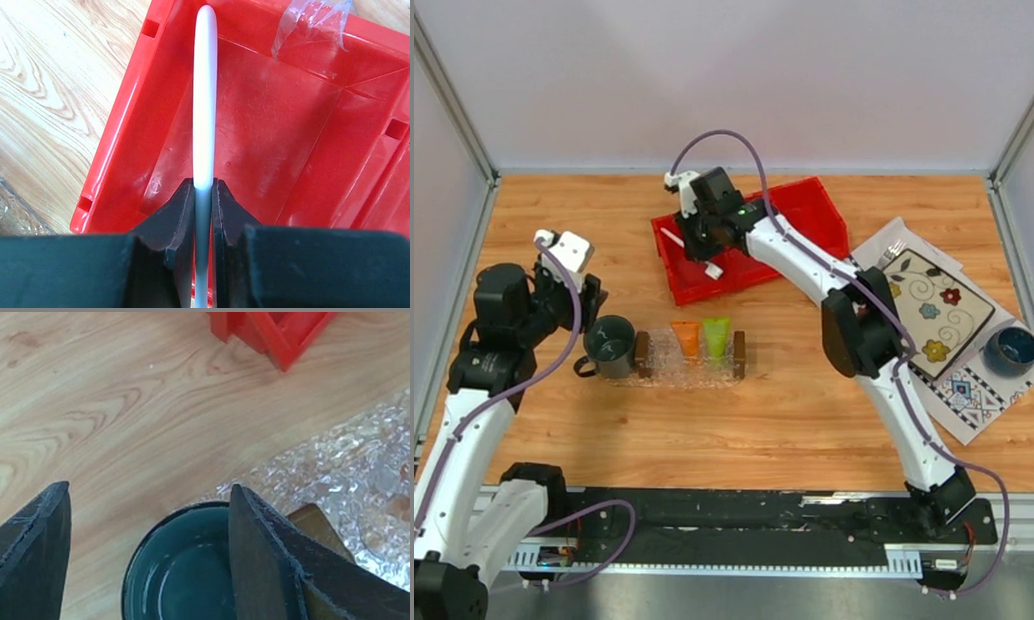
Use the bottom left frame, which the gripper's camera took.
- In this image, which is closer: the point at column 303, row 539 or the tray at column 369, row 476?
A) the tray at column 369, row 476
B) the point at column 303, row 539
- B) the point at column 303, row 539
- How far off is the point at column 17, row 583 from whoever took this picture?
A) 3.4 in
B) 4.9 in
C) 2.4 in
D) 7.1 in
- A) 3.4 in
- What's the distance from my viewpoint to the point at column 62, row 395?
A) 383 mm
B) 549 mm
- A) 383 mm
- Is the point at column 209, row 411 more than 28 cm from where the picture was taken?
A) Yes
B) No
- A) Yes
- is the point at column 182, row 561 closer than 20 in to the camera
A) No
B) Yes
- B) Yes
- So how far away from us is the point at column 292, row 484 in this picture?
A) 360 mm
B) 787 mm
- A) 360 mm
